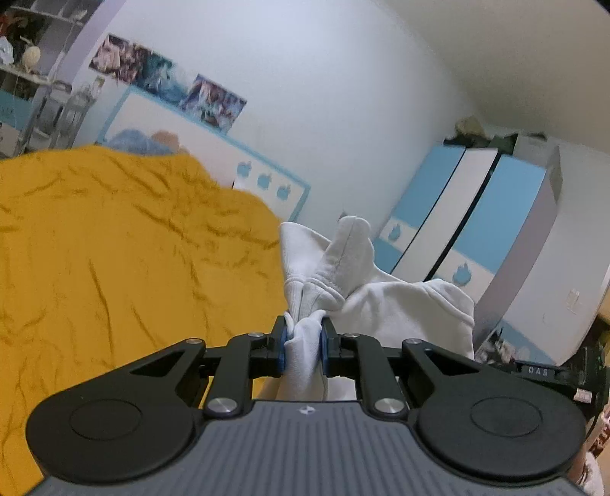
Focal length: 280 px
Depth ordering question: the spot at pixel column 482, row 264 in front of the yellow bedspread located at column 114, row 244 relative to the camera? Return a boolean.
False
Given the spot at pixel column 350, row 101 and the spot at pixel column 509, row 245, return the one closer to the camera.
The spot at pixel column 509, row 245
Farther one, the spot at pixel column 142, row 120 or the spot at pixel column 437, row 216?
The spot at pixel column 437, row 216
Which is at a greater distance from the camera, the spot at pixel column 510, row 235 or the spot at pixel column 316, row 28?
The spot at pixel column 316, row 28
Work out how far the spot at pixel column 509, row 245 is from the yellow bedspread located at column 114, row 244. (Unit: metres)
1.91 metres
